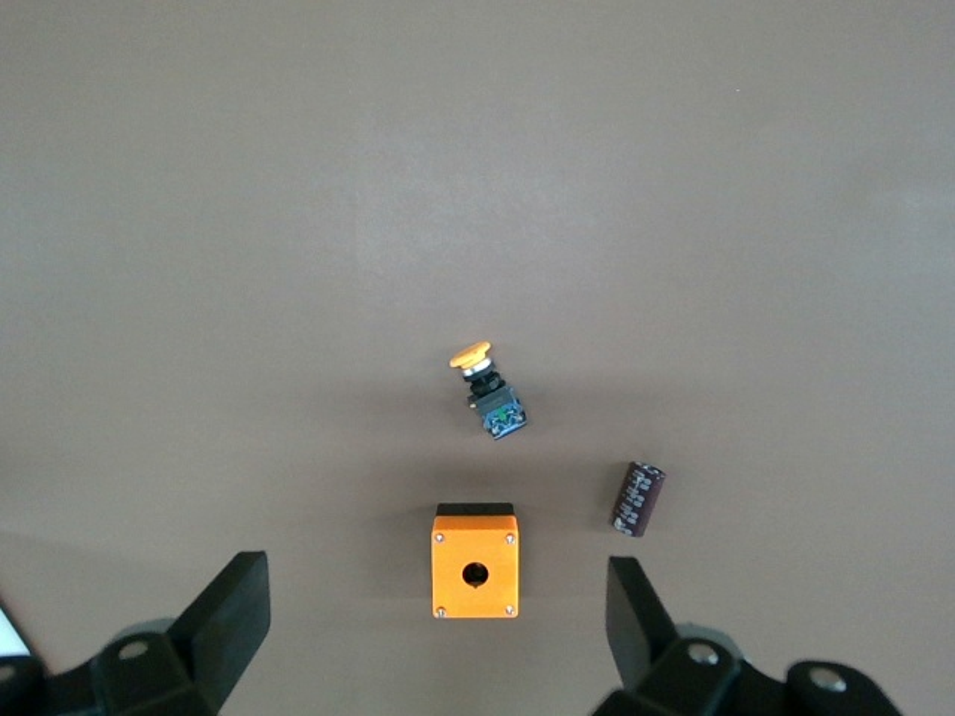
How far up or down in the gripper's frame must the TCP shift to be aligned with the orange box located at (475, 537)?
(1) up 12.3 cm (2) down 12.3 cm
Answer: 2
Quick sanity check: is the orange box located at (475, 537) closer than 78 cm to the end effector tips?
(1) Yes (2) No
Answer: 1
